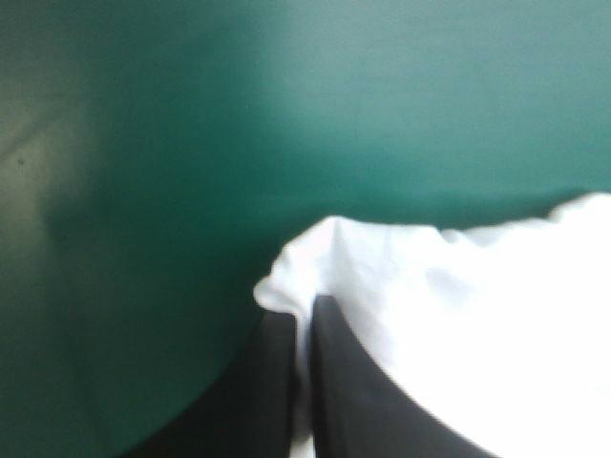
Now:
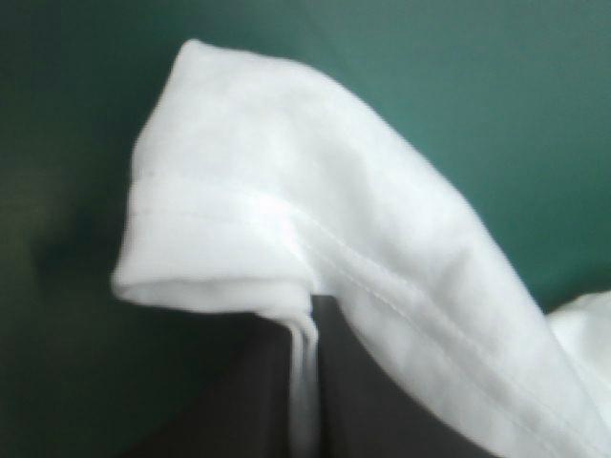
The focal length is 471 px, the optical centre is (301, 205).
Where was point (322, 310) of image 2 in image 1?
on the gripper
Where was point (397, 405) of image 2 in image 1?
on the gripper
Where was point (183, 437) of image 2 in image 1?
on the gripper
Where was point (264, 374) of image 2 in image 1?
on the gripper
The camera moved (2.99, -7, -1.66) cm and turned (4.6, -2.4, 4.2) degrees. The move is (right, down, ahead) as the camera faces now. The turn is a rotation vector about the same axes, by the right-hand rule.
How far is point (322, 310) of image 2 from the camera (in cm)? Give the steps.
Match in image 1: it moves with the camera, so can't triangulate
Estimated depth ≈ 10.6 cm
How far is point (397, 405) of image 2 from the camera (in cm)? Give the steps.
Match in image 1: it moves with the camera, so can't triangulate
Estimated depth ≈ 7.1 cm
